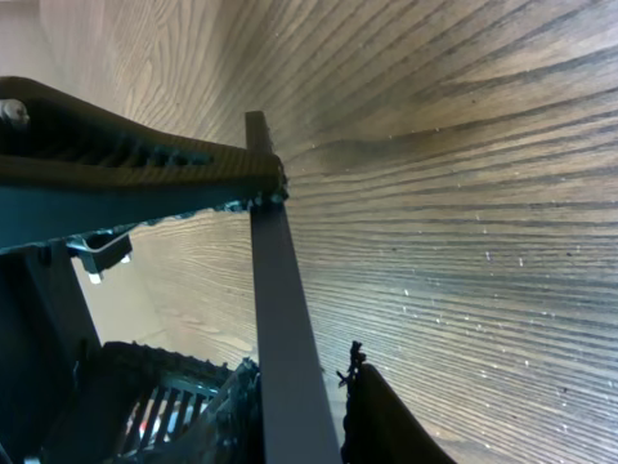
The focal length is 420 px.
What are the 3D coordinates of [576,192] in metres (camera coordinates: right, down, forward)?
(0.081, -0.012, 0.124)

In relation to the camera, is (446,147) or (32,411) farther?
(446,147)

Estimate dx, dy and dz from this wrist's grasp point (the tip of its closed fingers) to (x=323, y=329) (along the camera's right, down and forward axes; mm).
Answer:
(9, 31, 187)

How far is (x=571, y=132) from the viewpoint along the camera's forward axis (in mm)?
119

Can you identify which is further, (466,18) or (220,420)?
(466,18)

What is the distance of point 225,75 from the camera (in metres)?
0.268

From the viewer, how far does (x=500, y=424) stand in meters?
0.183

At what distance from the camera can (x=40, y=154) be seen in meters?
0.100

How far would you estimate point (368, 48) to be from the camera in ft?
0.552

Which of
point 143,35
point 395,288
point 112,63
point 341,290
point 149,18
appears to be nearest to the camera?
point 395,288

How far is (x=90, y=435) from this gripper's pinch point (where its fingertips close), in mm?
84

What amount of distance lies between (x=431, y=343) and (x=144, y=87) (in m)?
0.350

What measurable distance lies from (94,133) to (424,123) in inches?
4.47

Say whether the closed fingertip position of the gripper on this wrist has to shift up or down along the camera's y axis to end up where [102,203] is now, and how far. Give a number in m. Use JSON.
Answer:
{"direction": "up", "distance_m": 0.040}

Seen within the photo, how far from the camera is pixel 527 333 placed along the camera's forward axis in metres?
0.155

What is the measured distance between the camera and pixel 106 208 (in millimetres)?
78

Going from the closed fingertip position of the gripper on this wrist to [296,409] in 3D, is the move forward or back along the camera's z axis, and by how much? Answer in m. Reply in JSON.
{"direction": "back", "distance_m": 0.031}

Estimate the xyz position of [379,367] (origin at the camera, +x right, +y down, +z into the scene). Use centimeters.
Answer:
(4.2, 8.0, 24.5)

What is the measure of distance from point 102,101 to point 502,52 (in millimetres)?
556

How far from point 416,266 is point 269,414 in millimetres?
138

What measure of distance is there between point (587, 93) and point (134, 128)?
120mm

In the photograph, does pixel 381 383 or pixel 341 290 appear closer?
pixel 381 383

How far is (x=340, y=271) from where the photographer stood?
0.242 metres

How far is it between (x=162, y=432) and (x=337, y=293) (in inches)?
5.34

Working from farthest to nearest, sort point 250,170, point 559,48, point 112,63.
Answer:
point 112,63 > point 559,48 > point 250,170

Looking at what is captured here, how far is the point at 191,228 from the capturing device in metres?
0.443

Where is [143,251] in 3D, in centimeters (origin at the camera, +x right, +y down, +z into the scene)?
(-27.3, 3.3, 69.5)
